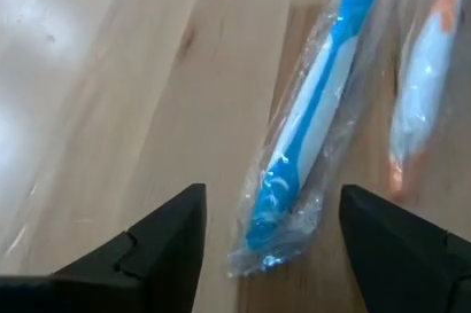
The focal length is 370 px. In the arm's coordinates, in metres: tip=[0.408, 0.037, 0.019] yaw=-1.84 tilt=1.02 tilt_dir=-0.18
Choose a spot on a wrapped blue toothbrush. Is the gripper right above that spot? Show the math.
Wrapped blue toothbrush: pixel (300, 140)
Spot straight below the gripper: (273, 207)
Gap right in the image ≈ 0.009 m
Gap up in the image ≈ 0.020 m
Image right, in the arm's axes = (cos(yaw), sin(yaw)) = (cos(-1.84), sin(-1.84)) = (-0.266, -0.964)
Image up, in the arm's axes = (-sin(yaw), cos(yaw)) = (0.964, -0.266)
Move = gap right × image right + gap up × image up = 0.009 × (-0.266, -0.964) + 0.020 × (0.964, -0.266) = (0.017, -0.014) m
New position = tip + move = (0.408, 0.037) + (0.017, -0.014) = (0.425, 0.023) m
Length of the move = √(0.017² + (-0.014)²) = 0.022 m
Lined up (within 0.02 m)? 0.022 ≥ 0.02, so no
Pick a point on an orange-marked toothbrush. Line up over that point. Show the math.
Orange-marked toothbrush: pixel (423, 95)
Spot straight below the gripper: (273, 207)
Gap right in the image ≈ 0.049 m
Gap up in the image ≈ 0.030 m
Image right, in the arm's axes = (cos(yaw), sin(yaw)) = (cos(-1.84), sin(-1.84)) = (-0.266, -0.964)
Image up, in the arm's axes = (-sin(yaw), cos(yaw)) = (0.964, -0.266)
Move = gap right × image right + gap up × image up = 0.049 × (-0.266, -0.964) + 0.030 × (0.964, -0.266) = (0.016, -0.055) m
New position = tip + move = (0.408, 0.037) + (0.016, -0.055) = (0.424, -0.018) m
Length of the move = √(0.016² + (-0.055)²) = 0.057 m
Lined up already (within 0.02 m)? 0.057 ≥ 0.02, so no
